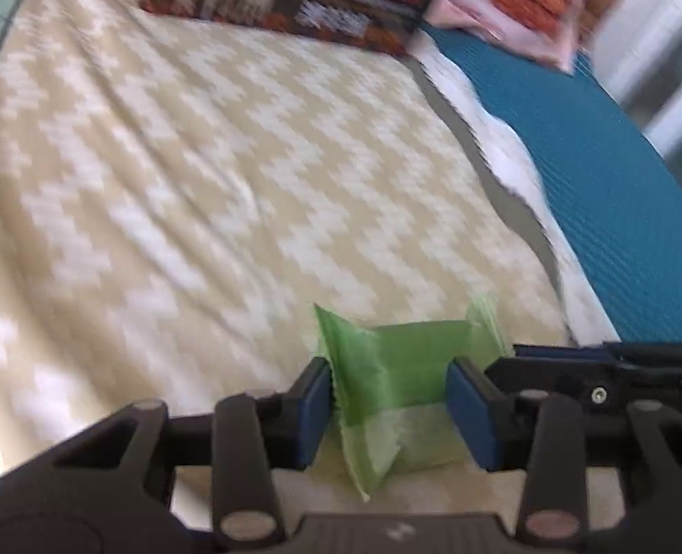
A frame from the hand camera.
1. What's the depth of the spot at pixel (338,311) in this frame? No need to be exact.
19 cm
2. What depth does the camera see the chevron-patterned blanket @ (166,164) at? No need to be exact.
19 cm
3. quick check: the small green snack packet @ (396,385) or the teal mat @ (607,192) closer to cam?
the small green snack packet
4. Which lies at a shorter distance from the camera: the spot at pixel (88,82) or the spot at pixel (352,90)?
the spot at pixel (88,82)
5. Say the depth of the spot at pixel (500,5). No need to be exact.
45 cm
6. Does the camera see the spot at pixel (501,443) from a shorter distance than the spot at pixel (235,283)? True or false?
true
